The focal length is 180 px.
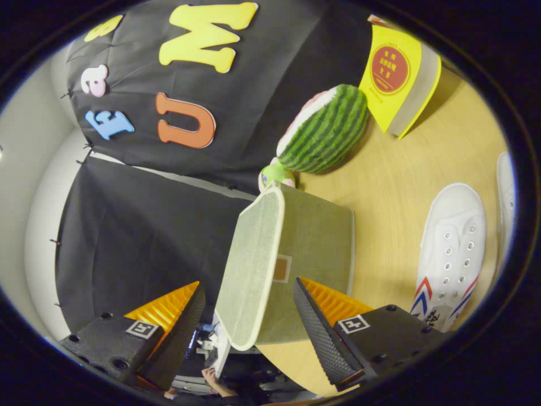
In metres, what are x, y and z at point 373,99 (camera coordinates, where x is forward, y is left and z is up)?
(0.260, -0.222, 0.237)

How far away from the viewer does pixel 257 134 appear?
696 mm

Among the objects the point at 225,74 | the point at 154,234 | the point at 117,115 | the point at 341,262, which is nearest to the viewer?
the point at 341,262

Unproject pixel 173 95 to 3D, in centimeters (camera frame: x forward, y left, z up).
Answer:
(52.3, 36.5, 50.3)

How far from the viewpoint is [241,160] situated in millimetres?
862

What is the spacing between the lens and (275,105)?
0.553 meters

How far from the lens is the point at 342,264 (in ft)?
0.820

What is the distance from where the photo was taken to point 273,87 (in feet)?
1.596

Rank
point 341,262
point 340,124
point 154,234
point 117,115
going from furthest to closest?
point 154,234, point 117,115, point 340,124, point 341,262

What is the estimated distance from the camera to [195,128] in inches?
27.31

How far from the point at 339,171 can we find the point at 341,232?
0.754 feet

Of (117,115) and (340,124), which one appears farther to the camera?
(117,115)

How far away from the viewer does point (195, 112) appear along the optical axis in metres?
0.611

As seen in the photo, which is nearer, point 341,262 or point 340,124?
point 341,262

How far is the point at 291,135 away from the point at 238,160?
51.8 cm

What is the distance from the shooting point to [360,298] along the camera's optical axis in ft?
0.778

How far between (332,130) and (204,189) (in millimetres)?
923

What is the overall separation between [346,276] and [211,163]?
0.873 metres

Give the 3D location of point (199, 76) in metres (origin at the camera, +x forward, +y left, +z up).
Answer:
(0.448, 0.228, 0.521)

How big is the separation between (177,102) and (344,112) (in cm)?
63.9

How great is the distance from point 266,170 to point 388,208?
395 millimetres

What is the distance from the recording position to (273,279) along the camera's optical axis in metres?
0.194

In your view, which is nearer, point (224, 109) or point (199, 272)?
point (224, 109)
